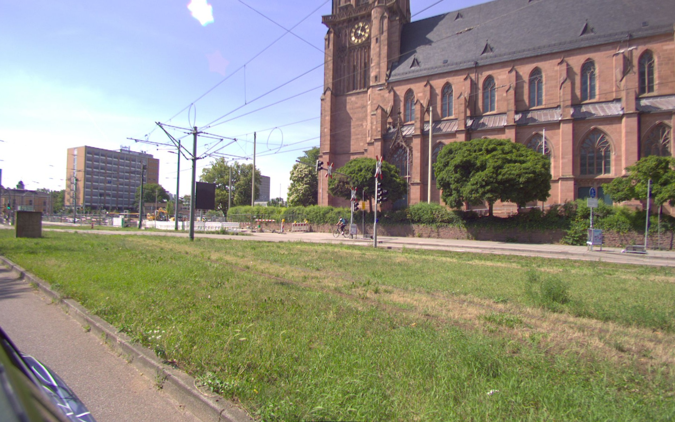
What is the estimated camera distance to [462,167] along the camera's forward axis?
2677 cm

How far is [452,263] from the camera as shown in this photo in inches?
550

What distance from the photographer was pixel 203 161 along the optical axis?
76.0ft

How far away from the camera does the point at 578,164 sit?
35.2m

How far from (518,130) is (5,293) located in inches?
1650

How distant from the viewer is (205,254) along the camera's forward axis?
52.0 ft

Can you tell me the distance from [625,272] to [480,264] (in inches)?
180

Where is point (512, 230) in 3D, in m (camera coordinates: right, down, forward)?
(13.56, 1.48, 26.38)

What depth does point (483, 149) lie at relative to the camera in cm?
2750

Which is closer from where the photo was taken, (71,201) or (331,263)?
(331,263)

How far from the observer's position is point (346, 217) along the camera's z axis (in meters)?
37.4

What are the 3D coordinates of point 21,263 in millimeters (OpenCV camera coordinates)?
(-8624, 1465, 9752)

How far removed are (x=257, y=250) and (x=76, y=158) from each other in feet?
80.3

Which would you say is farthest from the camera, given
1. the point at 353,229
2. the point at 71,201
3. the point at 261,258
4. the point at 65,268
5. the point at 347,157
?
the point at 71,201

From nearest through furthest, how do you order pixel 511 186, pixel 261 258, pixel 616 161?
pixel 261 258, pixel 511 186, pixel 616 161

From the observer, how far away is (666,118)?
32.1 m

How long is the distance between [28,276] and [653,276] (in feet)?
56.5

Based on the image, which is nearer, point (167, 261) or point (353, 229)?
point (167, 261)

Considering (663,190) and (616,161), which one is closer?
(663,190)

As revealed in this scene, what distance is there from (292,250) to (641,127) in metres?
35.5

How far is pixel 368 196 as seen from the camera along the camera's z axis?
3557 centimetres

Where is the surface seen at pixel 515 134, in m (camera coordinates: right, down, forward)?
(19.89, -7.90, 37.96)

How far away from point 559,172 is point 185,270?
3819 cm
